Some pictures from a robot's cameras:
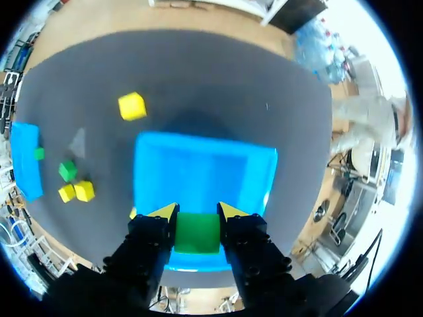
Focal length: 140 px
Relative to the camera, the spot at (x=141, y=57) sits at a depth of 7.3 inches.
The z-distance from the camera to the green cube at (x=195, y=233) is 3.7 inches.
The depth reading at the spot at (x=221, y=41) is 7.5 inches.
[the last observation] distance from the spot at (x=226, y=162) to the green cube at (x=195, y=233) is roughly 5.5 inches
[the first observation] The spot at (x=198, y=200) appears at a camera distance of 8.9 inches.
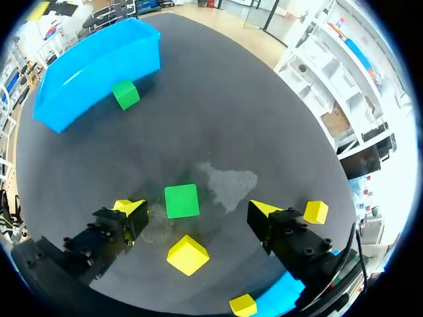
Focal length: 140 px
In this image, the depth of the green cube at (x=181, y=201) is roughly 4.6 inches.
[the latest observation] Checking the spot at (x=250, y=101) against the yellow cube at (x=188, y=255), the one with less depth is the yellow cube at (x=188, y=255).
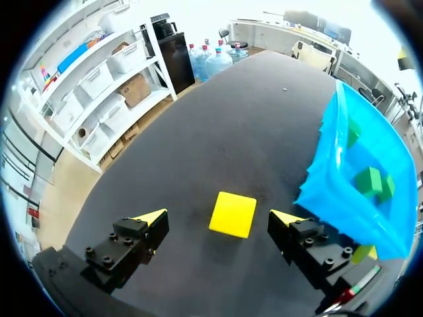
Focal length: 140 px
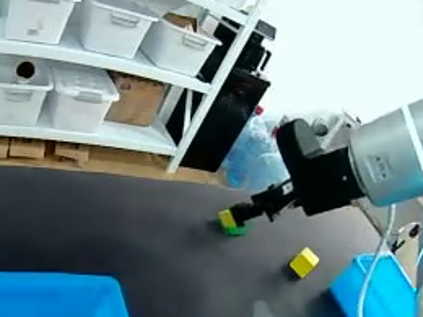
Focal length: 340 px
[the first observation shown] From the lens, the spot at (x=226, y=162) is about 8.6 inches away.
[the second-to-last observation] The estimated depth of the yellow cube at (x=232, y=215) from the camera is 3.8 inches.
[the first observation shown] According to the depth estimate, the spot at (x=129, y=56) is 7.1 inches from the camera.
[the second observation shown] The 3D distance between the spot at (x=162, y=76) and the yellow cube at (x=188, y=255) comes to 9.6 inches.
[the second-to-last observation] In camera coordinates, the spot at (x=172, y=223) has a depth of 4.9 inches.
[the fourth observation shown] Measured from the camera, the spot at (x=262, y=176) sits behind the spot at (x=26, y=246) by 61.5 inches.
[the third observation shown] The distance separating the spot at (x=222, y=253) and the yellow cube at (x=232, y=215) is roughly 1.8 inches.
